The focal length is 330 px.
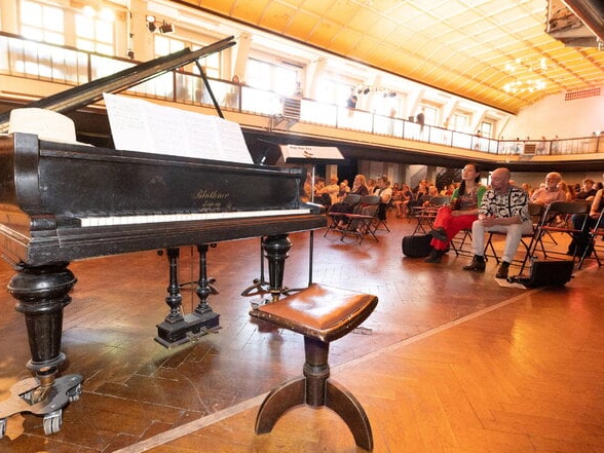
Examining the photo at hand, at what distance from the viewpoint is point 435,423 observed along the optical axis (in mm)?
1470

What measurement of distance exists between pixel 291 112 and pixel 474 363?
937 centimetres

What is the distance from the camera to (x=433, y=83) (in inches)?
633

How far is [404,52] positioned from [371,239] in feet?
34.7

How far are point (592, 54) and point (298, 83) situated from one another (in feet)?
46.4

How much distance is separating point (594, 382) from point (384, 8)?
42.1 feet

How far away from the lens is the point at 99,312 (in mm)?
2620

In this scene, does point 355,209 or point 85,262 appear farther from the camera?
point 355,209

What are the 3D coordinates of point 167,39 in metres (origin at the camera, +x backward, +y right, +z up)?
(-10.24, -4.14, 5.76)

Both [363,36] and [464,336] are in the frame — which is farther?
[363,36]

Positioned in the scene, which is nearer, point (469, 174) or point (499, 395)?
point (499, 395)

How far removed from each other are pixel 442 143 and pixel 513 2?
19.0 ft

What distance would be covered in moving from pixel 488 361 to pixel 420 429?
0.87 m

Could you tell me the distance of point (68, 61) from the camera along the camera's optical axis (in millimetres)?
7004

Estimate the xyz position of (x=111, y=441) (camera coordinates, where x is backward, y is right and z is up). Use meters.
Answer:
(-1.30, -0.75, -0.85)

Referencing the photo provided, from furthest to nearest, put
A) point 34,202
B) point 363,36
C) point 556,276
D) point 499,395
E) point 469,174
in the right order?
point 363,36 → point 469,174 → point 556,276 → point 499,395 → point 34,202

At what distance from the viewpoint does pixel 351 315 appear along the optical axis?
1208 millimetres

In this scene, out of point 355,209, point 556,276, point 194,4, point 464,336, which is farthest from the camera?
point 194,4

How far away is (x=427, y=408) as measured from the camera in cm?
157

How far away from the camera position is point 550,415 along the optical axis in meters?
1.55

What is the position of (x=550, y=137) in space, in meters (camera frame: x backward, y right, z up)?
(-20.58, 14.96, 5.39)

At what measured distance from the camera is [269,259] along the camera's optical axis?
2.50 metres

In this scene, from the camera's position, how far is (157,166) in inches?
62.5
